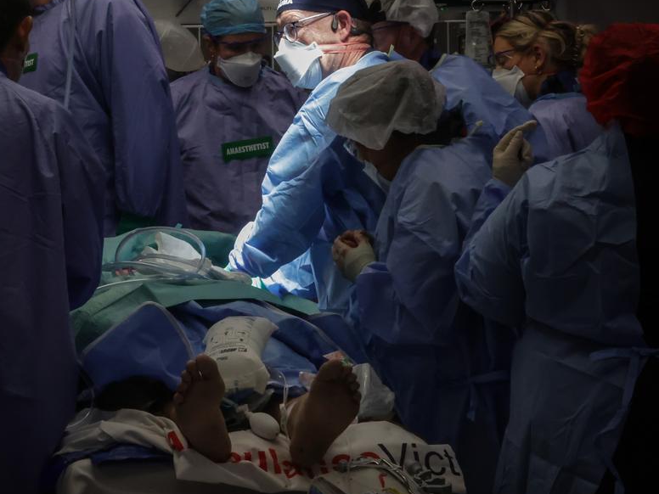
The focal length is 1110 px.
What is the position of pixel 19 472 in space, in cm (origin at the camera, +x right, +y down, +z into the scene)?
(-63, 46, 227)

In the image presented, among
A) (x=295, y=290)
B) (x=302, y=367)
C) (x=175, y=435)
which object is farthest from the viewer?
(x=295, y=290)

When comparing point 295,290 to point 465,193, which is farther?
point 295,290

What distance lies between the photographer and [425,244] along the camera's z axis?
2.78m

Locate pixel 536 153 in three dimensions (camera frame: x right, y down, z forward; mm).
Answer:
(594, -269, 3193)

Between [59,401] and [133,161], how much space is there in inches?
51.8

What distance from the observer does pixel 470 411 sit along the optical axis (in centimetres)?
289

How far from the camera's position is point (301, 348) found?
2836 millimetres

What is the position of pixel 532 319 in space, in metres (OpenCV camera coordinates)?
(0.46, 0.17, 2.55)

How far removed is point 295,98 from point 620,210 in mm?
2399

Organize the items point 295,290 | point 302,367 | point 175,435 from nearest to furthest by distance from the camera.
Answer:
point 175,435, point 302,367, point 295,290

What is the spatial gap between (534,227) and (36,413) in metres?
1.11

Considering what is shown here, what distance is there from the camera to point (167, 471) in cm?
215

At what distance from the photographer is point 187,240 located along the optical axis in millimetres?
3434

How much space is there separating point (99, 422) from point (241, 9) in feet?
7.56

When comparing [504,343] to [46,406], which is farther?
[504,343]

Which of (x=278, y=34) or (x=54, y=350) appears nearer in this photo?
(x=54, y=350)

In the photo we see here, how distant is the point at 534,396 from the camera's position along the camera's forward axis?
2.48 metres

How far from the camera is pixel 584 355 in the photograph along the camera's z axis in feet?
7.89

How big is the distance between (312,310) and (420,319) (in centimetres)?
44

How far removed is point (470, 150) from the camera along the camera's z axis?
2.98 meters

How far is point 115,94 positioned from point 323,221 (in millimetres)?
779

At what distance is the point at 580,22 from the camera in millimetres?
5919
